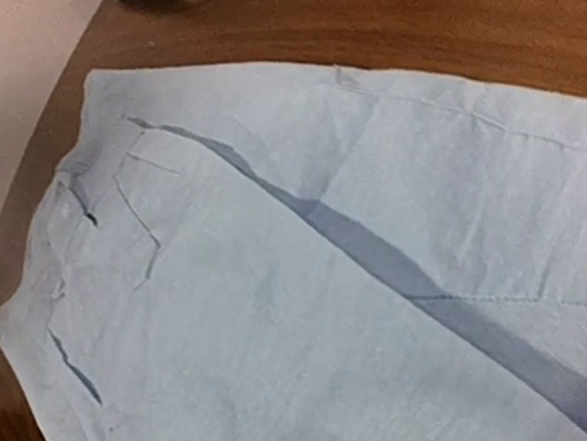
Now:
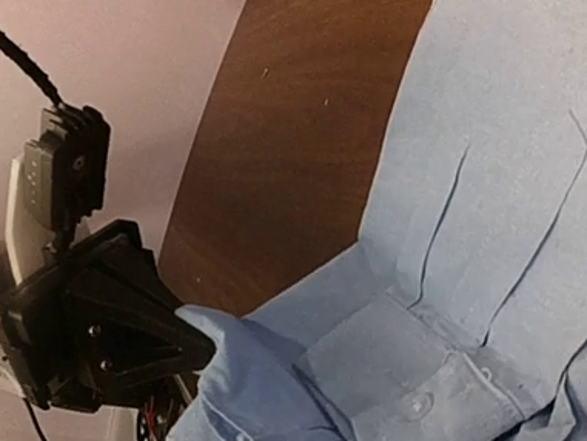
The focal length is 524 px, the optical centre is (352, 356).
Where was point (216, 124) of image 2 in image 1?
[36, 160]
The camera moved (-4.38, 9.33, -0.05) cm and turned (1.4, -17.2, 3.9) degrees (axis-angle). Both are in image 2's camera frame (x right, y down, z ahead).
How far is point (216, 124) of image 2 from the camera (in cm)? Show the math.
Match in image 1: (36, 160)
Lens distortion: too large to triangulate
Depth by eye: about 57.8 cm
